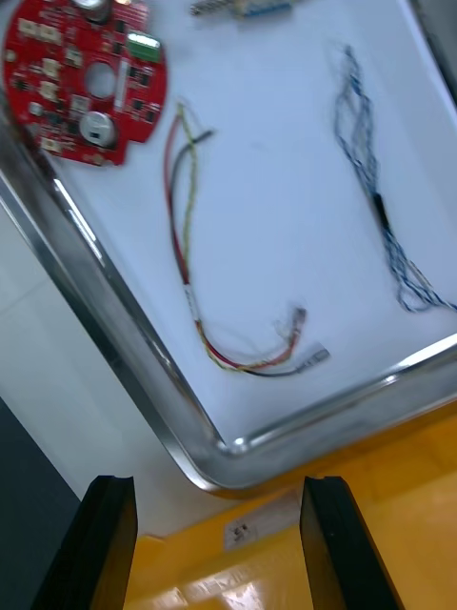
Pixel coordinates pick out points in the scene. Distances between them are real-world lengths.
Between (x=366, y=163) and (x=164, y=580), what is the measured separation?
0.904 feet

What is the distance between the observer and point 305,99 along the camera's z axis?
0.670 feet

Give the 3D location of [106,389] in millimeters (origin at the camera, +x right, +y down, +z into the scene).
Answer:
(-80, 59, 263)

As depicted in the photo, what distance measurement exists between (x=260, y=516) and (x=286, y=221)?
0.612 ft

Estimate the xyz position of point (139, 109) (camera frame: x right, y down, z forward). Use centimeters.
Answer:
(-4.6, -11.1, 21.3)

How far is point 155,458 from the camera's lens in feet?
0.893

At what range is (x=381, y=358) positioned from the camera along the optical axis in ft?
0.764

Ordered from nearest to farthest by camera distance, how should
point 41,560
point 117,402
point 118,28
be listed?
point 118,28
point 117,402
point 41,560

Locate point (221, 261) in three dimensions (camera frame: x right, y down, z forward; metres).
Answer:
(0.001, -0.026, 0.231)

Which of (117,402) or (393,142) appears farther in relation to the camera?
(117,402)

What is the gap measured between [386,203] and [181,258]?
0.123 m

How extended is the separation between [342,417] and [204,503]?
0.407 feet

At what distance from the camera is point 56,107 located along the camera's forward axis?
0.210 metres

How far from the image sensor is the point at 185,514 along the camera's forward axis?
0.925ft

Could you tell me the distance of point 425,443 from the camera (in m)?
0.214

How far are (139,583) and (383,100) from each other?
325mm

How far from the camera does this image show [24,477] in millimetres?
289

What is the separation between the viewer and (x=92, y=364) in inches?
10.22

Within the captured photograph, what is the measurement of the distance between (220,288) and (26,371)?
15.4 centimetres

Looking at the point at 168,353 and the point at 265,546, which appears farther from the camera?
the point at 168,353

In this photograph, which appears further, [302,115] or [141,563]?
[141,563]

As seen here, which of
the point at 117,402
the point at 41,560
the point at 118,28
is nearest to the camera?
the point at 118,28

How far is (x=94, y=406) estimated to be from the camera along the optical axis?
0.268 meters
